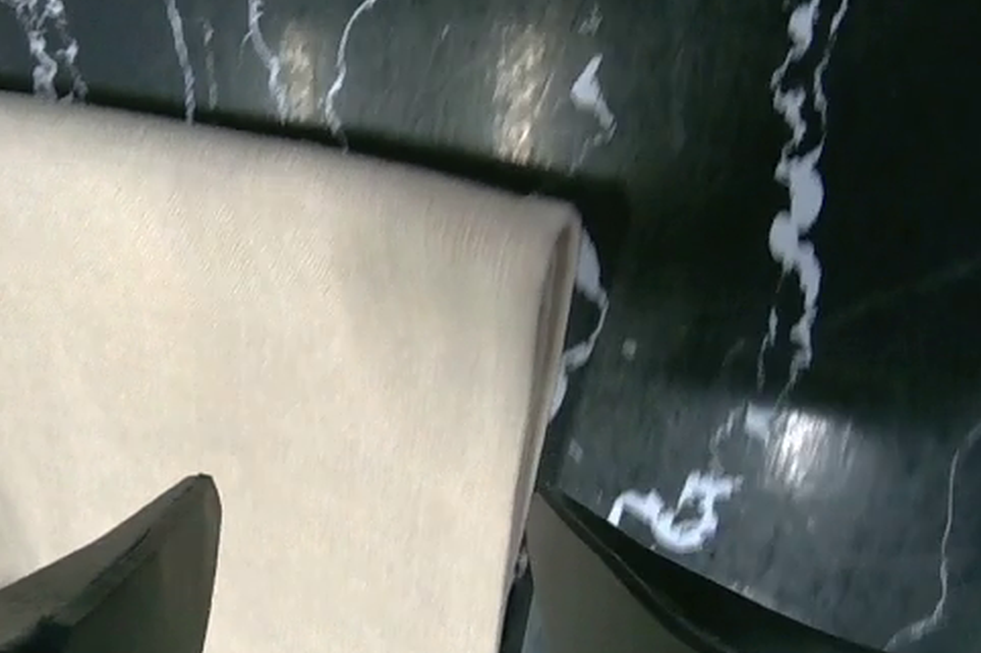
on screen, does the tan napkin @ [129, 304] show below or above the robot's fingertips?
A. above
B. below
A. above
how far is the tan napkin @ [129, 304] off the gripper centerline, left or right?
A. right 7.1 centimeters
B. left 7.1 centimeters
B. left 7.1 centimeters
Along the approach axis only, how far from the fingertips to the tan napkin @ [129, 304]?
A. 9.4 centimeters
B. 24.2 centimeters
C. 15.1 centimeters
A. 9.4 centimeters
